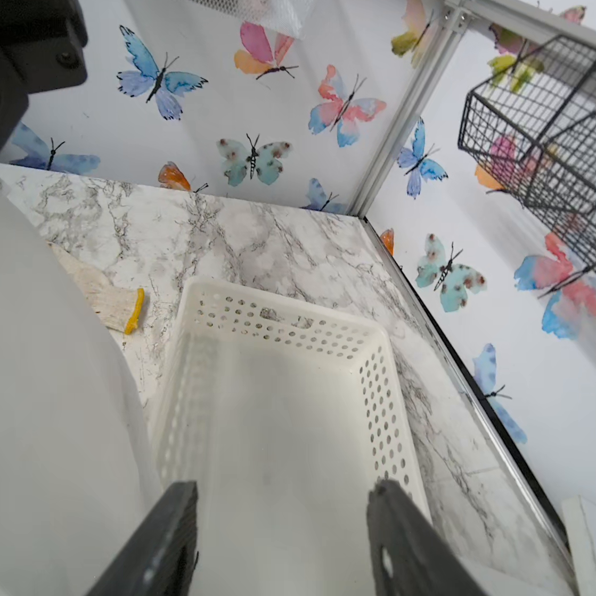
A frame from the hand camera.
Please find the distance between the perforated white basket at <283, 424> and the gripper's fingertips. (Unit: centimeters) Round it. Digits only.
32

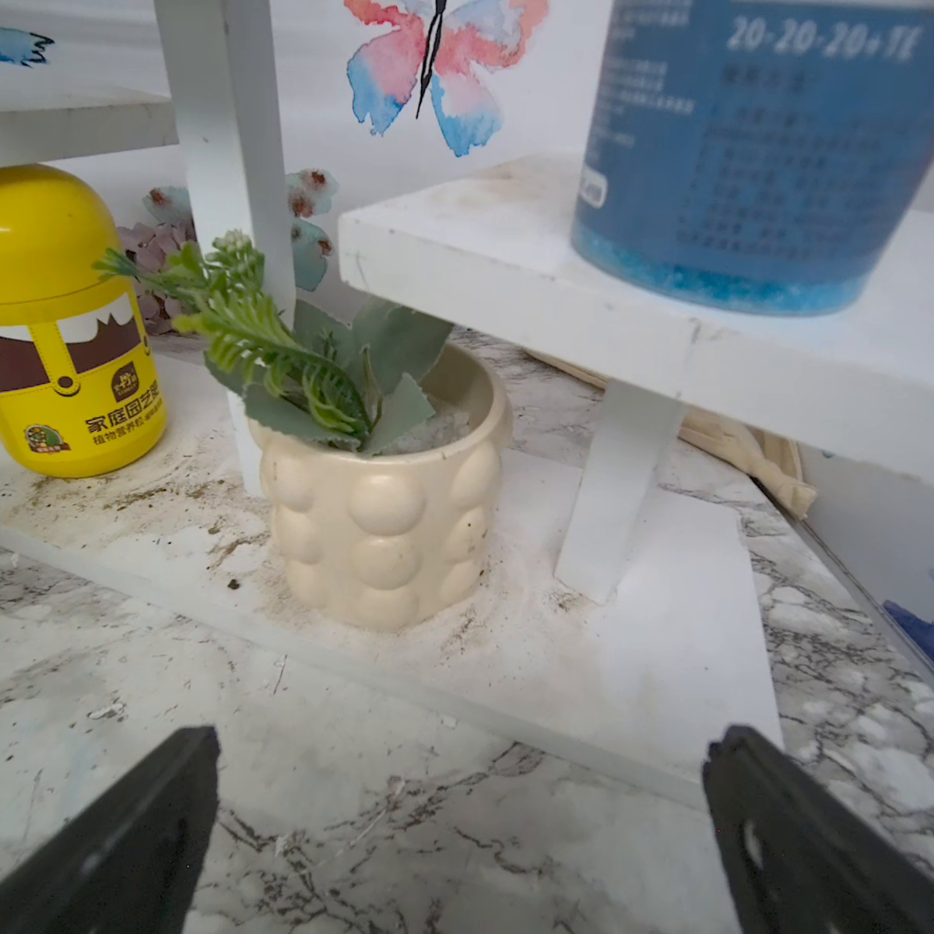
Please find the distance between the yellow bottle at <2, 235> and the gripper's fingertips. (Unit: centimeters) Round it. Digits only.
23

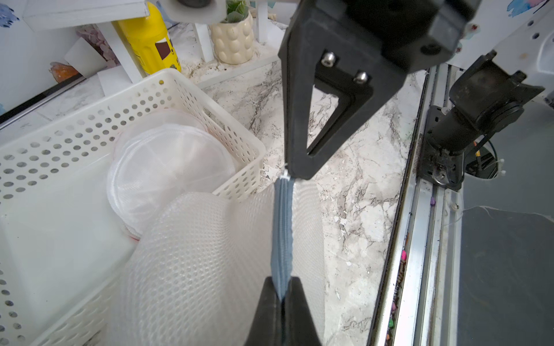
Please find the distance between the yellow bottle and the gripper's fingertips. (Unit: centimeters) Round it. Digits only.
45

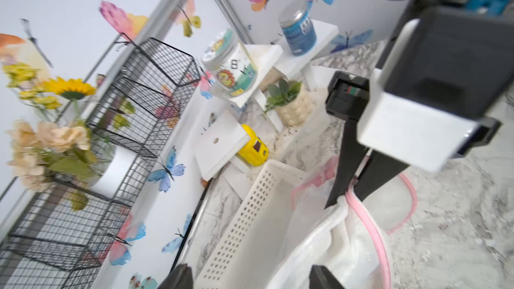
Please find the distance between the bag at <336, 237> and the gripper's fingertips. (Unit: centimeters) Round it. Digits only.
8

